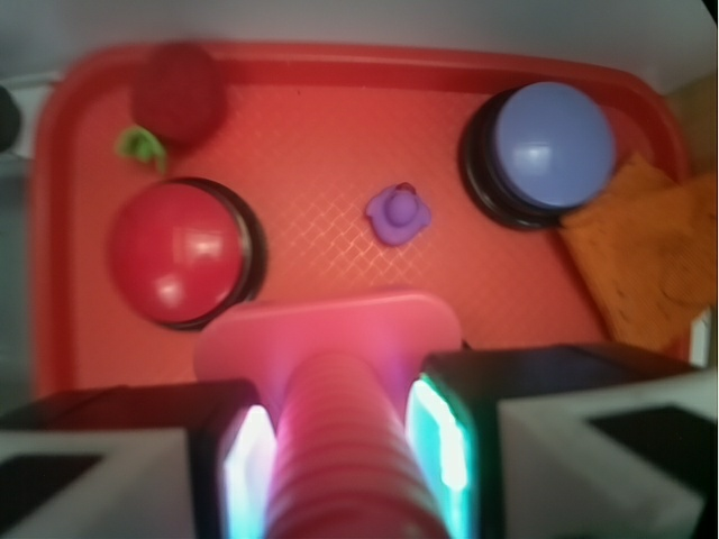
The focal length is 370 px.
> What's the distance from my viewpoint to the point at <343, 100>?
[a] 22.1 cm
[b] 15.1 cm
a
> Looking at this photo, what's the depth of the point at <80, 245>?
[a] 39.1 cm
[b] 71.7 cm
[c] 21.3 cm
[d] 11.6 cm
c
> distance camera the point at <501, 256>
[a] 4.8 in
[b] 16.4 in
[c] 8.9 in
c
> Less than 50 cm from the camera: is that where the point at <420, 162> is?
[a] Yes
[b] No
a
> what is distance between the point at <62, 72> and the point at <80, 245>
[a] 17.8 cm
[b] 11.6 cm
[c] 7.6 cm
b
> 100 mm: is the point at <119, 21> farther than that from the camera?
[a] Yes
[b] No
a
